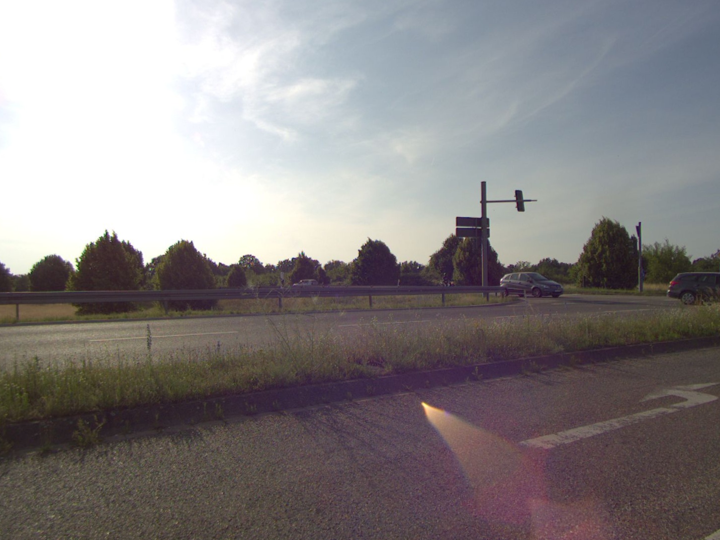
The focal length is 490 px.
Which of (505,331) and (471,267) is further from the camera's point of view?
(471,267)

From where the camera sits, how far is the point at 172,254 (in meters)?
42.7

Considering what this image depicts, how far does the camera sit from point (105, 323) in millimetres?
11015

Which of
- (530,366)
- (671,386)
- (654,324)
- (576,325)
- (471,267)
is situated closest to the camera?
(671,386)

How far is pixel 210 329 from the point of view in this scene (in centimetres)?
1058

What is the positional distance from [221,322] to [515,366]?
289 inches

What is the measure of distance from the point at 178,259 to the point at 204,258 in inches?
112

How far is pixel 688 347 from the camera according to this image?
9.99 meters

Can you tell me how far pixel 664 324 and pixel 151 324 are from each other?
1141 centimetres

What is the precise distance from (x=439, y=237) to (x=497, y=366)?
73365mm

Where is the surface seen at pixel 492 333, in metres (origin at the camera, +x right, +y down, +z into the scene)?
(2.20, 1.03, 8.46)

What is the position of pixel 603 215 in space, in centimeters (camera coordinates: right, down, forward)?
(2662, -577, 5642)

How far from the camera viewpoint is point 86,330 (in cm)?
1021

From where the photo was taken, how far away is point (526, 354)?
7.96 m

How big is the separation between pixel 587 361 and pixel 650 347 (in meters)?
2.46

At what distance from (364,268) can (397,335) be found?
63.5m

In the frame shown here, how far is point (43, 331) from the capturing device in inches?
380

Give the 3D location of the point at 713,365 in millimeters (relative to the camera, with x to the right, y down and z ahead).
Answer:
(5493, 1442, 8178)

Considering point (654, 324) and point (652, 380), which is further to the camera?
point (654, 324)

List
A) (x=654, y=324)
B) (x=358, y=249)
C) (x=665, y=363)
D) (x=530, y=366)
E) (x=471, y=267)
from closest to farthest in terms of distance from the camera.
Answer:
1. (x=530, y=366)
2. (x=665, y=363)
3. (x=654, y=324)
4. (x=471, y=267)
5. (x=358, y=249)

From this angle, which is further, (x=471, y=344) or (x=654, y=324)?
(x=654, y=324)

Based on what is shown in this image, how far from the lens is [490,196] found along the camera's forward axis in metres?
33.5

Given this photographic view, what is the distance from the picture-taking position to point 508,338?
8.40m
